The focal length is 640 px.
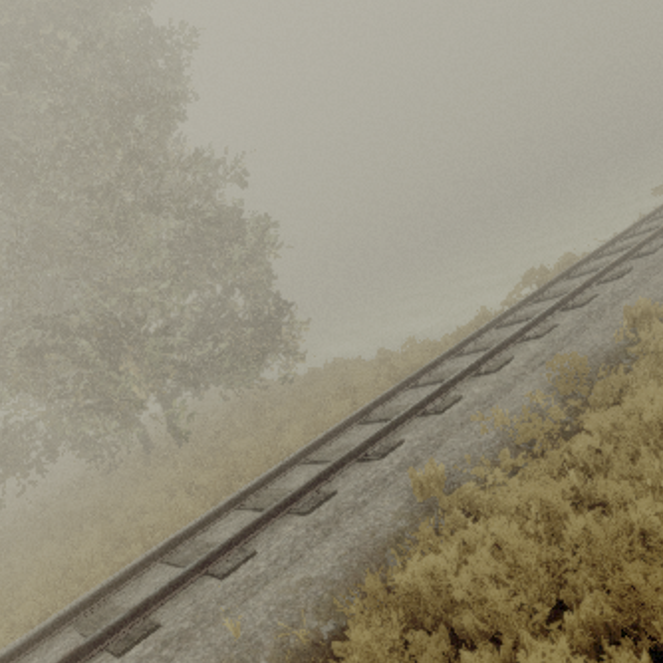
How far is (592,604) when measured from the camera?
15.0 feet

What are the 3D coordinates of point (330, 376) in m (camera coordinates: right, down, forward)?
(-0.03, 1.36, 17.91)

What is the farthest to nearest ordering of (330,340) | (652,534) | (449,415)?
(330,340)
(449,415)
(652,534)

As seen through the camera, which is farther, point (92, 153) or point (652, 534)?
point (92, 153)

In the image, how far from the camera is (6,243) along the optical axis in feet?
53.0

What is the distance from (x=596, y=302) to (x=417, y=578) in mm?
8158

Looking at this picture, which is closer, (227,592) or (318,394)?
(227,592)

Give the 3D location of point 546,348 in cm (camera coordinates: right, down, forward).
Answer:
(352, 36, 1060)

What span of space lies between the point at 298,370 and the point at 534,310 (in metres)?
17.1

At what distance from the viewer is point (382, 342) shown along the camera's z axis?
2575 centimetres

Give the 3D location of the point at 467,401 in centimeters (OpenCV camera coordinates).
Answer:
(204, 111, 956)

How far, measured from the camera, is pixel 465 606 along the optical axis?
521 centimetres

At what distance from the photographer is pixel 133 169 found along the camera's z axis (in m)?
15.6

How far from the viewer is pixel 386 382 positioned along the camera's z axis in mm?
14386

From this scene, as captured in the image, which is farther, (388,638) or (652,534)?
(652,534)

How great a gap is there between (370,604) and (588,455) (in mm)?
3190

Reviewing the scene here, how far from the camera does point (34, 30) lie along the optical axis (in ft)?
52.7

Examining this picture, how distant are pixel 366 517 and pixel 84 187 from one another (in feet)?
38.7

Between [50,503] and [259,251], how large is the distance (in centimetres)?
1051

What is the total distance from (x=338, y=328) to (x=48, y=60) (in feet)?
85.5

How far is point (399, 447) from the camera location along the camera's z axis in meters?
8.83

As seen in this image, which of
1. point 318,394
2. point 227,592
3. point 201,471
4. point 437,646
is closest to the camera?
point 437,646
